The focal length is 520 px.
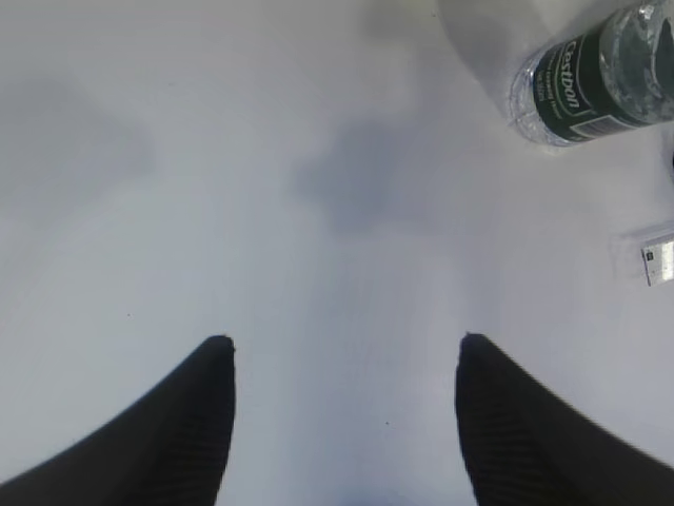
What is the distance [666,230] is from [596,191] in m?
0.058

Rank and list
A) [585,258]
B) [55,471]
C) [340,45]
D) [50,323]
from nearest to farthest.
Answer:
[55,471]
[50,323]
[340,45]
[585,258]

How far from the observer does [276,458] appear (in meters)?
0.280

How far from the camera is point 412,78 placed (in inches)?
11.76

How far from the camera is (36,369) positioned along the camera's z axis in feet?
0.835

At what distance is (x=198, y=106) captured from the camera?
0.271 m

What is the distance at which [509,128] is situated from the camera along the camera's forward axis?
0.314 metres

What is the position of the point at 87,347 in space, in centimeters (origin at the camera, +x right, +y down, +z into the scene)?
(-12.4, 5.5, 26.0)

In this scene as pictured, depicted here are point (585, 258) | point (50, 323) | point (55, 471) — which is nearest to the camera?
point (55, 471)

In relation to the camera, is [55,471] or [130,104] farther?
[130,104]

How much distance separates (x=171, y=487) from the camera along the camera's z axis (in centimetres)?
7.9

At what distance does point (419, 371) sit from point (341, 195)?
0.363ft

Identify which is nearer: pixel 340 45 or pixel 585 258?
pixel 340 45

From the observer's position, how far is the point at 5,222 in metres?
0.252

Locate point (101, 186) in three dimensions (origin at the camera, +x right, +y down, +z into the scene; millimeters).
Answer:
(-118, -25, 261)

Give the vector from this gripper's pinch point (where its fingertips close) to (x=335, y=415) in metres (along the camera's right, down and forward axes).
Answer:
(-0.003, 0.068, 0.167)

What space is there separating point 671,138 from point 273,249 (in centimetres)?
26.9

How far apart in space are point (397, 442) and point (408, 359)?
0.047m

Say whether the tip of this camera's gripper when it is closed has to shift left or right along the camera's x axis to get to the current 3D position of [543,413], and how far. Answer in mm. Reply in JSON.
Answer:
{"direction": "right", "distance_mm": 31}

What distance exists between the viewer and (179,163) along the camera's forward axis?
26.9 centimetres

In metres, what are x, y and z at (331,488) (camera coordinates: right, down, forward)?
(-0.003, 0.139, 0.287)

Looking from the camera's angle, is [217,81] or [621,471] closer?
[621,471]

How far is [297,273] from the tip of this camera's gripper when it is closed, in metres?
0.165

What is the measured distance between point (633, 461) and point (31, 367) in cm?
26.5

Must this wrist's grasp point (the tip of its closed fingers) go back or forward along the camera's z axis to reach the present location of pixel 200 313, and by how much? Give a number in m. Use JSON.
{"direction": "forward", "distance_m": 0.151}

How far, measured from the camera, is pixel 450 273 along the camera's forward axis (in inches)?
11.97

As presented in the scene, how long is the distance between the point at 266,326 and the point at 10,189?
14.2 cm
